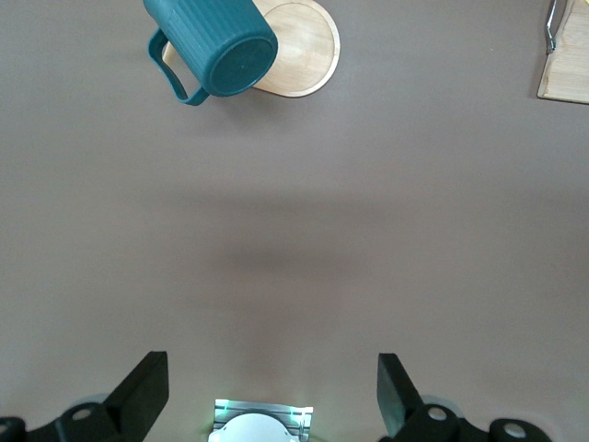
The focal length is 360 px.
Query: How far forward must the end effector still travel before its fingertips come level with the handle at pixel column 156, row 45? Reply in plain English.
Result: Depth-wise, along the approach, the handle at pixel column 156, row 45 lies in front of the fingers by 18.5 centimeters.
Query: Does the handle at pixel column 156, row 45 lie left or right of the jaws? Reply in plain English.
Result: To bring the tool in line with the handle at pixel column 156, row 45, nudge it left.
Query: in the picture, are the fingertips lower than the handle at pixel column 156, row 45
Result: Yes.
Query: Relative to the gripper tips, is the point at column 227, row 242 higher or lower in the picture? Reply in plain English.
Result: In the picture, the point at column 227, row 242 appears higher than the gripper tips.
